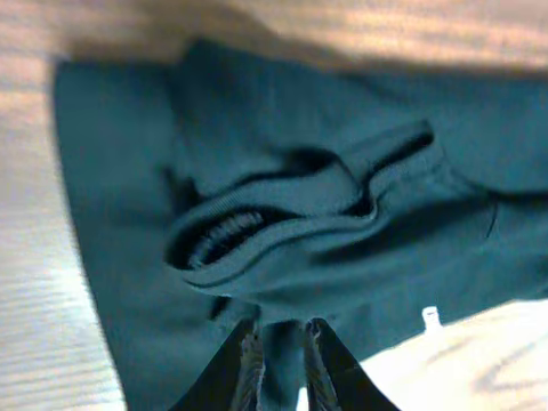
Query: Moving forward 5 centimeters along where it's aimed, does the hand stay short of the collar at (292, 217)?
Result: Yes
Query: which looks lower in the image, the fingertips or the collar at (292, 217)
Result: The fingertips
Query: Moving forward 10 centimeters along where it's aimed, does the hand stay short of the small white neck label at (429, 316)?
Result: Yes
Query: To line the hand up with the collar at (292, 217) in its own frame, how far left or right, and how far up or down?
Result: Right: 0.5 centimeters, then down: 2.5 centimeters
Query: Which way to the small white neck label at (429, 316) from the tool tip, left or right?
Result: Right
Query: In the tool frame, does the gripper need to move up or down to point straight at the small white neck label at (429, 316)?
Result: Down
